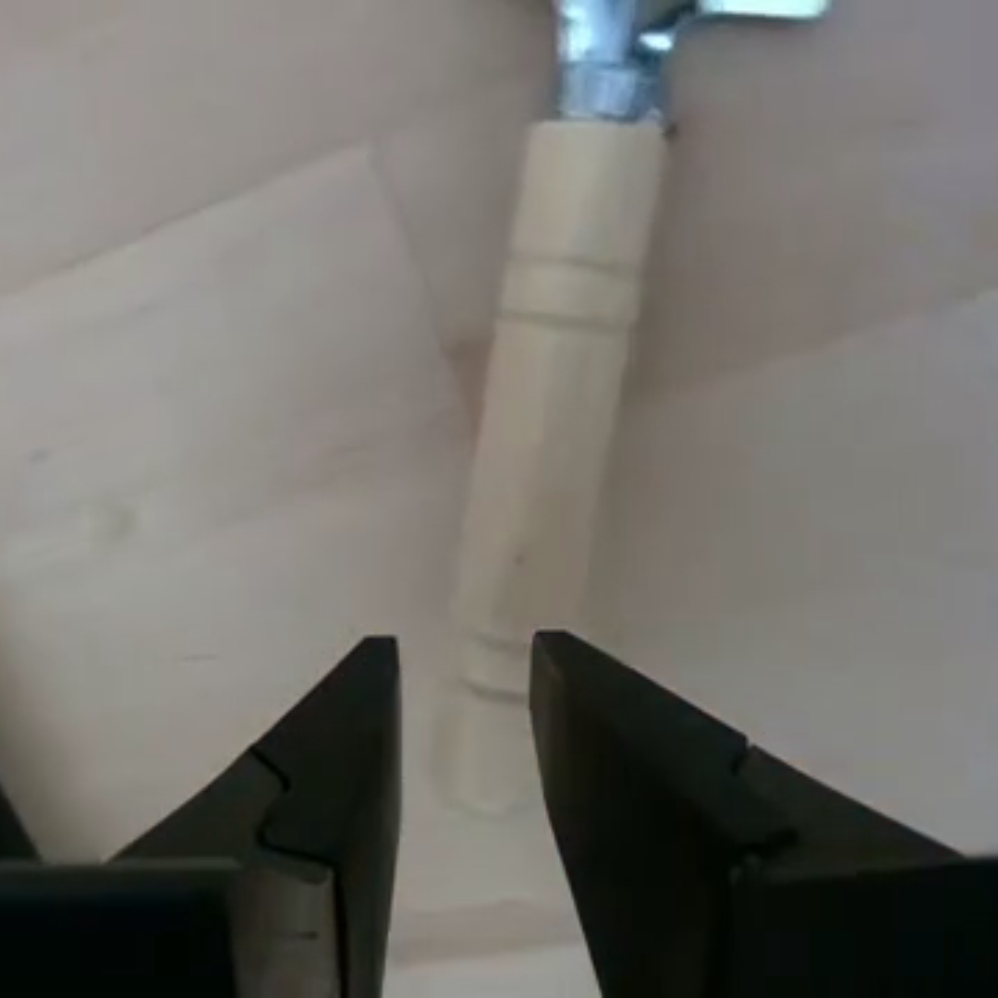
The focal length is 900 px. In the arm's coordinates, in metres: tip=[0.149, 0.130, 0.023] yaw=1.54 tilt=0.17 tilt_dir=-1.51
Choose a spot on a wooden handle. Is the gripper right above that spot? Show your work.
Wooden handle: pixel (558, 417)
Going straight down, the gripper lands at: (466, 605)
Error right in the picture ≈ 0.010 m
Error up in the picture ≈ 0.026 m
Picture right, in the arm's axes = (cos(yaw), sin(yaw)) = (cos(1.54), sin(1.54)) = (0.031, 1.000)
Picture up, in the arm's axes = (-sin(yaw), cos(yaw)) = (-1.000, 0.031)
Move = error right · picture right + error up · picture up = 0.010 · (0.031, 1.000) + 0.026 · (-1.000, 0.031) = (-0.026, 0.011) m
Goal = tip + move = (0.149, 0.130) + (-0.026, 0.011) = (0.123, 0.141) m
Distance to move = √((-0.026)² + 0.011²) = 0.028 m
Lined up (within 0.02 m)? 0.028 ≥ 0.02, so no
